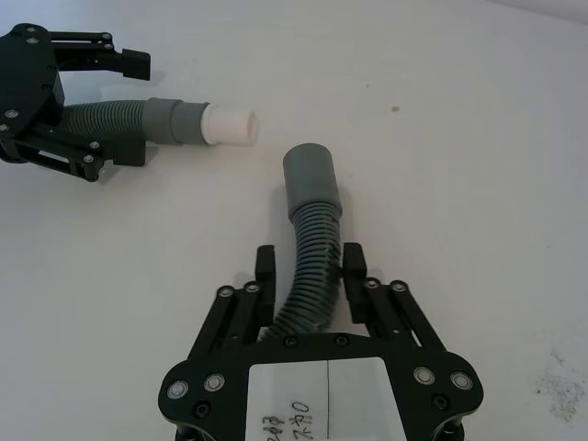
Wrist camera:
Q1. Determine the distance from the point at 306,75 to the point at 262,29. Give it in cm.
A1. 6 cm

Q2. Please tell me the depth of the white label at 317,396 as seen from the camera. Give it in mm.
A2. 95 mm

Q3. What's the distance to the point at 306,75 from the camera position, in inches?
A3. 9 in

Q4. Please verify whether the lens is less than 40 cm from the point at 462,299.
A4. Yes

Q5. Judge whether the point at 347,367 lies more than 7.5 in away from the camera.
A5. No

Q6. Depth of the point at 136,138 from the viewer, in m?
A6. 0.20 m

